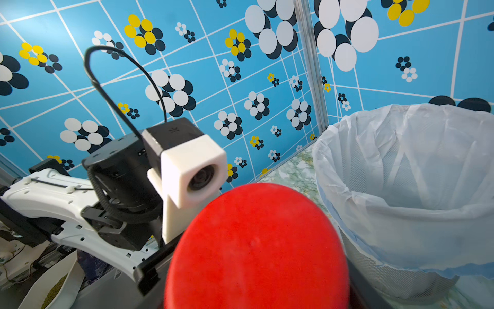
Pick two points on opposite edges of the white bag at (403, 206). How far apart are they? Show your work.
Real span ≈ 25.2 cm
Edge pixels: (403, 105), (403, 268)
Apparent span = 268 - 105 = 163 px
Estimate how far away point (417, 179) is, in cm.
34.6
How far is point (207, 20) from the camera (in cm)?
53.5
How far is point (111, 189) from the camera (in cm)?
16.7
